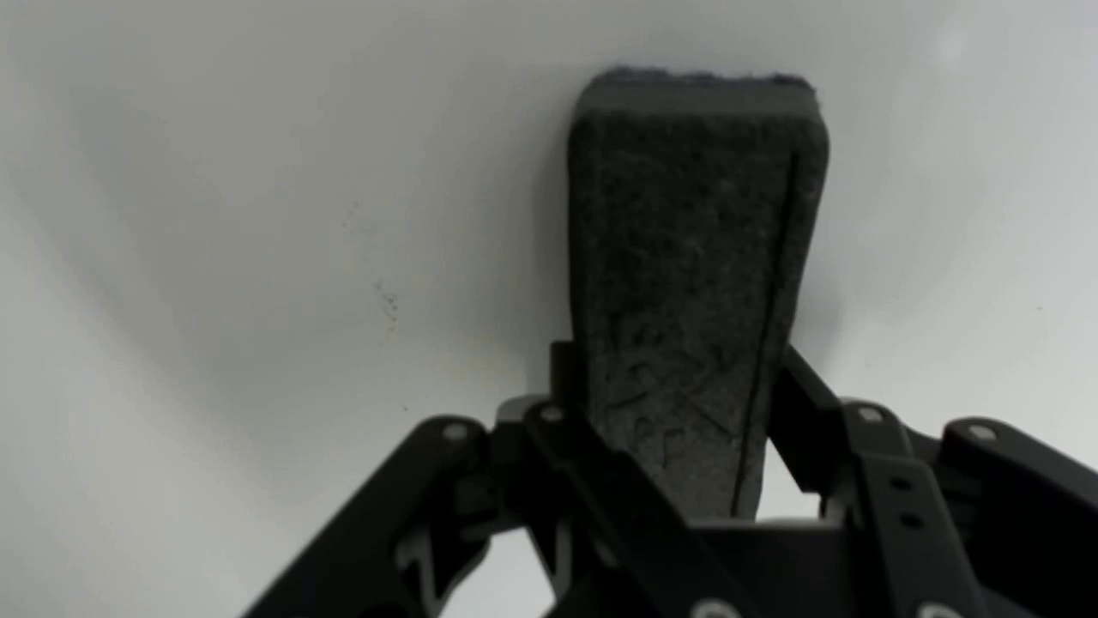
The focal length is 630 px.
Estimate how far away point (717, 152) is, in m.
0.120
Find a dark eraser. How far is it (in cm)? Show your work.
Pixel: (686, 239)
Opposite edges: (570, 290), (796, 302)
Span in pixels = √((796 − 570)² + (302 − 290)²) = 226 px
True span ≈ 4.8 cm
Distance from the camera = focal length × true span ÷ span in pixels = 630 × 4.8 ÷ 226 = 13.4 cm
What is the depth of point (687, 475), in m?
0.159
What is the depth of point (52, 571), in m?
0.290
